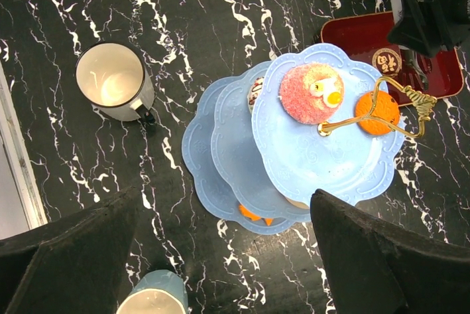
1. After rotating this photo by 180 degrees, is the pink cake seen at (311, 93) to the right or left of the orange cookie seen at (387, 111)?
Right
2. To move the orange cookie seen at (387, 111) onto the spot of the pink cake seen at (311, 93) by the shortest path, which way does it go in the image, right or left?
Left
